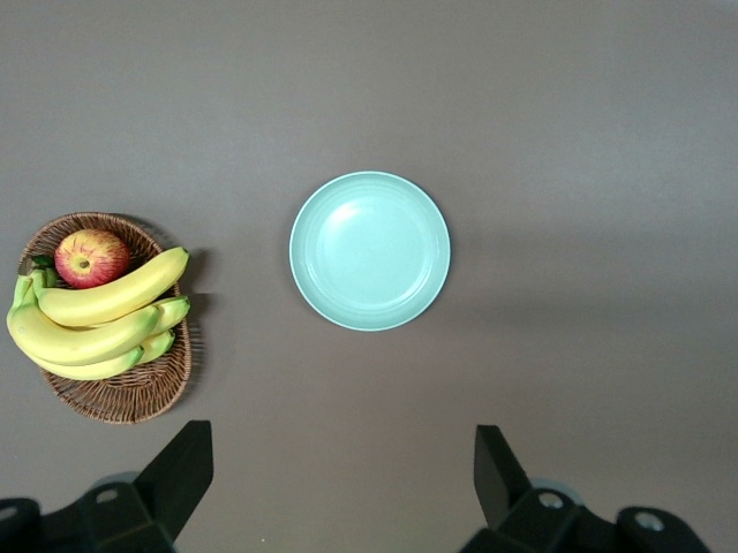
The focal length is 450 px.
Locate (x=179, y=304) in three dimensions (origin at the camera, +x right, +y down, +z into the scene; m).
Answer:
(-0.233, 0.028, 0.537)

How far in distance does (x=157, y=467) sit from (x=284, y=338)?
1.596ft

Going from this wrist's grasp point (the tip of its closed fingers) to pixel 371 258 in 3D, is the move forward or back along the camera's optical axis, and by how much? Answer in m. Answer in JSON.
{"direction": "forward", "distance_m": 0.409}

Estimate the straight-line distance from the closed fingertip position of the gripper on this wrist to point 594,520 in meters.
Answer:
0.086

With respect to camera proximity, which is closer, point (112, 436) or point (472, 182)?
point (472, 182)

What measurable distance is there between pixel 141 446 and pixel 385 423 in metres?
0.351

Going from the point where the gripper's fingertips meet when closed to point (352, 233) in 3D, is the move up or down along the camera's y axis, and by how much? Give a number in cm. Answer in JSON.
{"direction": "up", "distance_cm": 12.3}

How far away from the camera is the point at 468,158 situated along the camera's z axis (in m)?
0.554

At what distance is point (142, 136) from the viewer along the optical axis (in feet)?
1.818

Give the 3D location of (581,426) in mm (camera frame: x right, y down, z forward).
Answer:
(290, 202, 616)

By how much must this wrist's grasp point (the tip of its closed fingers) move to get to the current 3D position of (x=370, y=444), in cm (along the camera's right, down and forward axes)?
(0.8, 16.6, 46.1)

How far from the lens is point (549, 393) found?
23.93 inches

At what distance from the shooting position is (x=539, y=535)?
0.299 feet

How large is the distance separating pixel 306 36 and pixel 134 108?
0.230m

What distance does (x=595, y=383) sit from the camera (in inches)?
23.81

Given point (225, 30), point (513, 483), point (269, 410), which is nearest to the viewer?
point (513, 483)

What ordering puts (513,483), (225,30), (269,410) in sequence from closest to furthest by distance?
1. (513,483)
2. (225,30)
3. (269,410)

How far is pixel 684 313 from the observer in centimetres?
58.7

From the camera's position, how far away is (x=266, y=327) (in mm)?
598

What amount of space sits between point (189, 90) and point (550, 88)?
17.32 inches

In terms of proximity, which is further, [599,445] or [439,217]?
[599,445]

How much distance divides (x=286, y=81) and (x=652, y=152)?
0.459 m

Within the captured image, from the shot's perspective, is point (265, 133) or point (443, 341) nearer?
point (265, 133)

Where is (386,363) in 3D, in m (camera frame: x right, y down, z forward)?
(0.019, 0.111, 0.604)

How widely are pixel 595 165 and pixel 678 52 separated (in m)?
0.157

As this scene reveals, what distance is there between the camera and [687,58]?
1.737 ft

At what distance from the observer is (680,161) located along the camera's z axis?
0.551 metres
